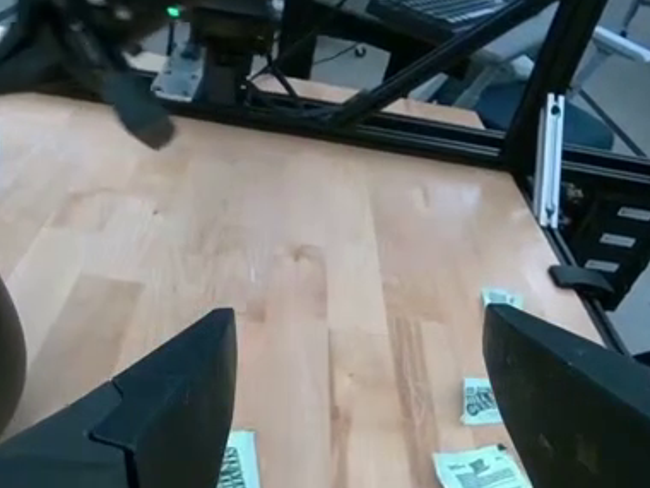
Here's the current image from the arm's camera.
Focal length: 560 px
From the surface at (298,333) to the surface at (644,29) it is 217.2 in.
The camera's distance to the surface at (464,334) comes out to 17.1 in.
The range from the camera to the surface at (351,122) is 25.5 in.
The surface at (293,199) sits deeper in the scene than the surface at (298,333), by 5.3 in.
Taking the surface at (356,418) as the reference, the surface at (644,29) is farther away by 174.1 in.
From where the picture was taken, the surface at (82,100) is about 24.0 in away.
